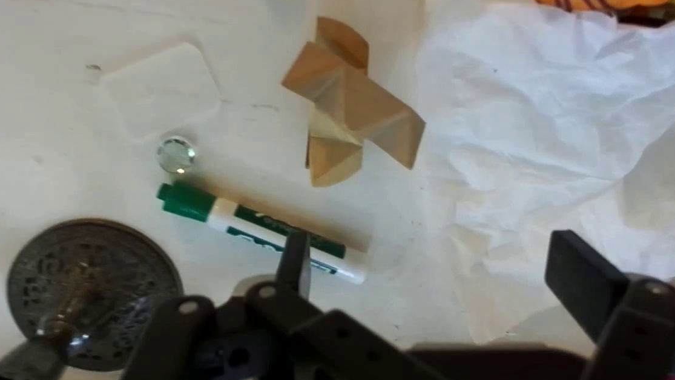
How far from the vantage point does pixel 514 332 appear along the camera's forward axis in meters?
0.28

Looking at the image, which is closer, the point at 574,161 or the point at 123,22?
the point at 123,22

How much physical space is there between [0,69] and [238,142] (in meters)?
0.12

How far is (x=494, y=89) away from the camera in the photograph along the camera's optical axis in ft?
0.75

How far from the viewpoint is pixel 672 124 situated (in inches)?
9.07

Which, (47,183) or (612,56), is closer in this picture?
(612,56)

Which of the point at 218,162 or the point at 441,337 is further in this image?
the point at 441,337

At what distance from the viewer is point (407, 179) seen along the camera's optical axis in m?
0.25

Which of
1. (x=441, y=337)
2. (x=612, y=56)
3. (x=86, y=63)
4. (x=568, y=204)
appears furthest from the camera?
(x=441, y=337)

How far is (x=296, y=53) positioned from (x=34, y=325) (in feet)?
0.69

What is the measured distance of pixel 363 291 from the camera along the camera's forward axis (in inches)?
10.54

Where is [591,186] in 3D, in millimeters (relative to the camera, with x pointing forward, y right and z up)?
(243, 141, 2)

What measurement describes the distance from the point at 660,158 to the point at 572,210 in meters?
0.06

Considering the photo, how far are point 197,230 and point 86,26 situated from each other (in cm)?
11.5

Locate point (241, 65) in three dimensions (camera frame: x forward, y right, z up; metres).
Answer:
(0.228, -0.049, 0.063)

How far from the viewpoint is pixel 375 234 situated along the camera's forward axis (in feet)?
0.85

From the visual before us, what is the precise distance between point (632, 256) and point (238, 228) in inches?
8.57

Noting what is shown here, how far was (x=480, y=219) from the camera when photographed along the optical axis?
255 mm

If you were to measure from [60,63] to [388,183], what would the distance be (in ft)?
0.58

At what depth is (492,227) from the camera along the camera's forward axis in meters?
0.26

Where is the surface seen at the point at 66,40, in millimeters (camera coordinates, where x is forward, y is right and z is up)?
(219, -132, 73)

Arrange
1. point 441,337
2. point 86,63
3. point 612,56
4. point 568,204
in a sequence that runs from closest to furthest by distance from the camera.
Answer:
point 612,56
point 86,63
point 568,204
point 441,337

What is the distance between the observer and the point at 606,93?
0.737 feet
